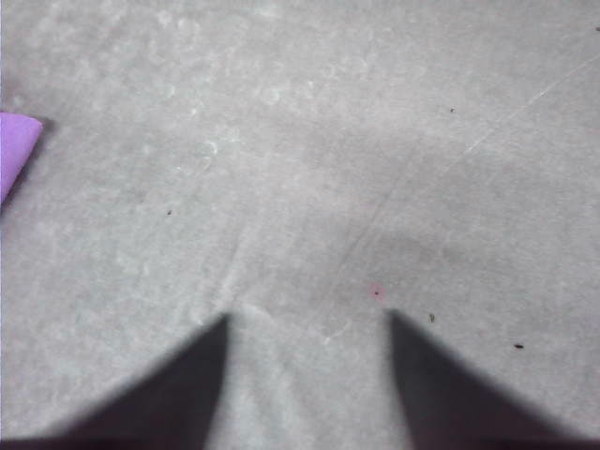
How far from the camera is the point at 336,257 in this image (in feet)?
0.94

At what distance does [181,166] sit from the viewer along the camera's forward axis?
319 millimetres

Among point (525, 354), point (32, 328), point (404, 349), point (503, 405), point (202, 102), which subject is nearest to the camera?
point (503, 405)

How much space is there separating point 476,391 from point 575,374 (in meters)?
0.22

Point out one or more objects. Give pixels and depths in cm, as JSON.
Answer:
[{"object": "clothes", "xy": [14, 150], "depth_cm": 31.8}]

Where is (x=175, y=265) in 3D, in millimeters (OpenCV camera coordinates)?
(-92, 29, 295)

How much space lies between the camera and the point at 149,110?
1.105ft

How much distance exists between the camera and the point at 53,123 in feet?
1.12

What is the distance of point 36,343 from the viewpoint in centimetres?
28.7

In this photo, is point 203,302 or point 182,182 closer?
point 203,302

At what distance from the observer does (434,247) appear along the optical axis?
0.28m

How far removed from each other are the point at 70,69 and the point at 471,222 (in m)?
0.34

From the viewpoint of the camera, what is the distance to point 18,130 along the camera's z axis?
325 millimetres

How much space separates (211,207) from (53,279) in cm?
12.0

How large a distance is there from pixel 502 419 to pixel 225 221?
0.822 feet

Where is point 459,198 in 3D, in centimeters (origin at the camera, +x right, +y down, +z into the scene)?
(10.4, -1.8, 29.3)

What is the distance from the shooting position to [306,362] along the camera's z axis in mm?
269

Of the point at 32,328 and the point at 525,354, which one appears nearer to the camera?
the point at 525,354
